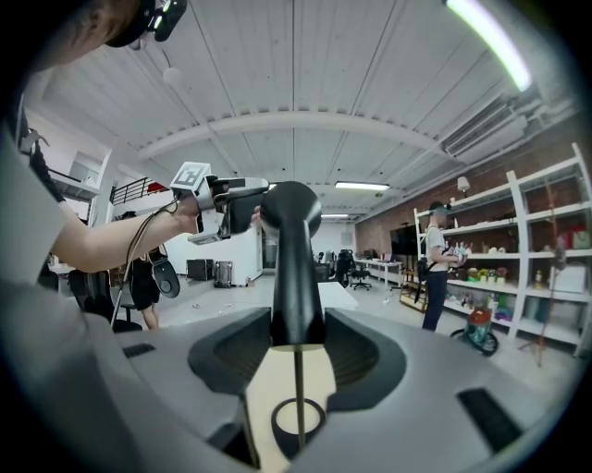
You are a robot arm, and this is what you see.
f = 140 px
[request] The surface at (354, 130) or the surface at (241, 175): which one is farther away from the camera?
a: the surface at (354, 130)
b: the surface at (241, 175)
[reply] b: the surface at (241, 175)
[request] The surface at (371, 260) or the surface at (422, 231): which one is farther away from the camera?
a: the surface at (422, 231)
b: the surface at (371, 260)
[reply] b: the surface at (371, 260)
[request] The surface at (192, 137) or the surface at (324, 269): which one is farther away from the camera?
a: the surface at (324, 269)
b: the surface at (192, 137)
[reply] a: the surface at (324, 269)
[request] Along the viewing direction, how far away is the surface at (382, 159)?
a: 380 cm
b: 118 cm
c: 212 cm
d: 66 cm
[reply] c: 212 cm
